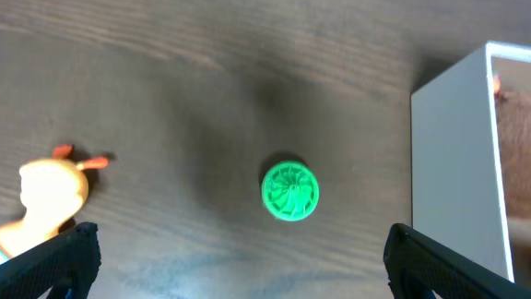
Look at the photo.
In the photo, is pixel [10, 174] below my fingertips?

No

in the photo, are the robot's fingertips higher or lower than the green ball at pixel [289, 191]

Lower

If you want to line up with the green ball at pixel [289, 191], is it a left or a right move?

Right

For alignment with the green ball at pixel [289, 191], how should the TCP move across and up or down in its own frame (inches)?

Right by 1.8 inches and down by 3.6 inches

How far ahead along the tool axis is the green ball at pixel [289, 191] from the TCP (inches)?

5.7 inches

